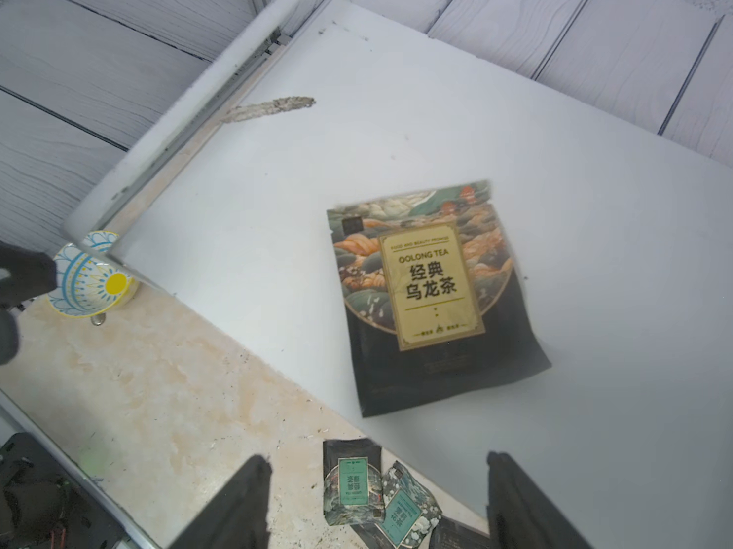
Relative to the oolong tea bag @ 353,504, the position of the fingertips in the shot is higher.
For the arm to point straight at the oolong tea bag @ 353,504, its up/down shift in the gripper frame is 0.336m down.
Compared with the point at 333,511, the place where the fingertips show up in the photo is higher.
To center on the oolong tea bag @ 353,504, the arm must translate left.
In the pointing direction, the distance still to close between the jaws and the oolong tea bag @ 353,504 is 0.185m.
